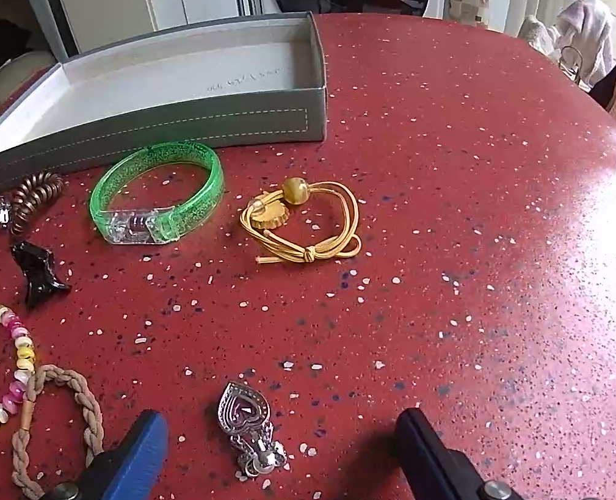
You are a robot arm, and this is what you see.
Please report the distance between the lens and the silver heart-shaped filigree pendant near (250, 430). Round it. About 11cm.
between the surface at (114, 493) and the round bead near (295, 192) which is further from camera The round bead near (295, 192).
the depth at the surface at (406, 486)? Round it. About 10cm.
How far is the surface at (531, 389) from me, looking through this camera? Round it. About 12cm.
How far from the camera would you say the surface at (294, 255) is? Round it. About 16cm.
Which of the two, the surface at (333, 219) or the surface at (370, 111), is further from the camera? The surface at (370, 111).
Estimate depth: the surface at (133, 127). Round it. About 20cm.
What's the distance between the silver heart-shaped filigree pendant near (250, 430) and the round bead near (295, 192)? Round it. About 11cm.
